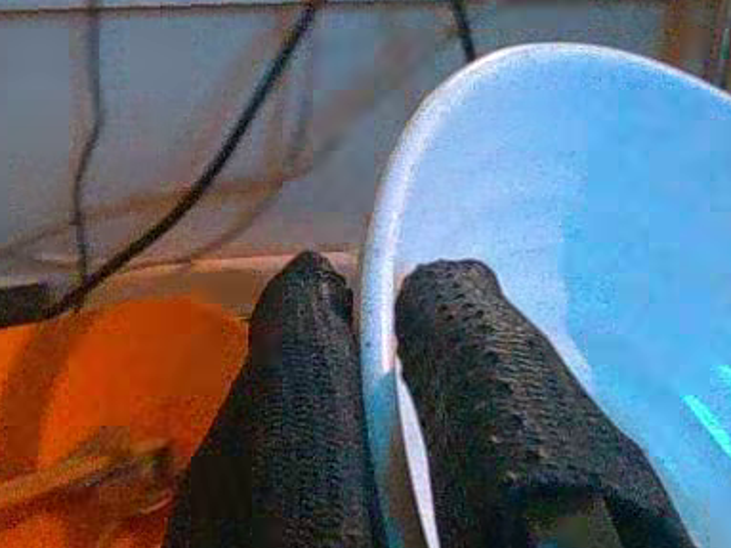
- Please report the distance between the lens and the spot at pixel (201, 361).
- Approx. 0.389 metres
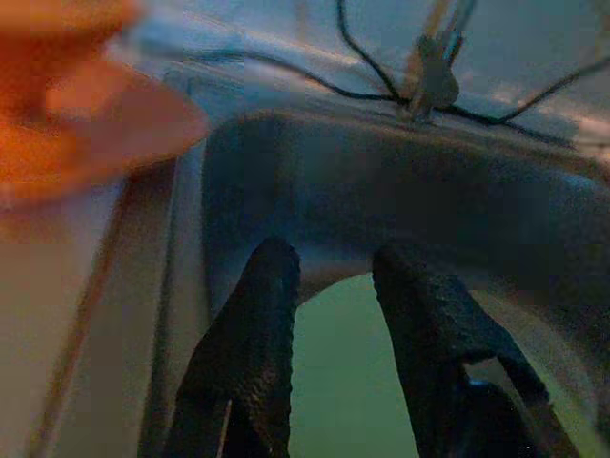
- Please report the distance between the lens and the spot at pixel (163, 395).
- Approx. 0.108 metres
